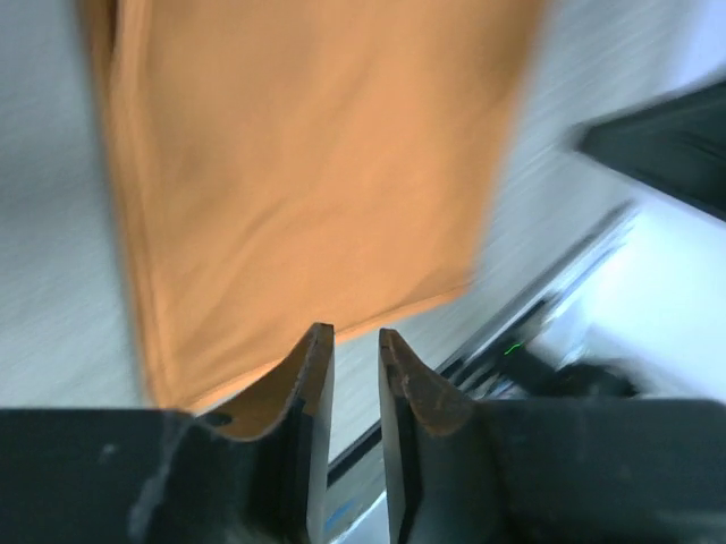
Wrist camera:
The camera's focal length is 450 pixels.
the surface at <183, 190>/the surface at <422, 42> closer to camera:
The surface at <183, 190>.
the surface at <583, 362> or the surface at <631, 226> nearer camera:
The surface at <583, 362>.
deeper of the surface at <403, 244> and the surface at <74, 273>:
The surface at <403, 244>.
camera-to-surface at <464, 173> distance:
31.1 cm.
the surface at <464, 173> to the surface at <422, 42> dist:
10.6 cm.
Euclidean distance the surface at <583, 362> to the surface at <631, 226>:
28.2 cm.
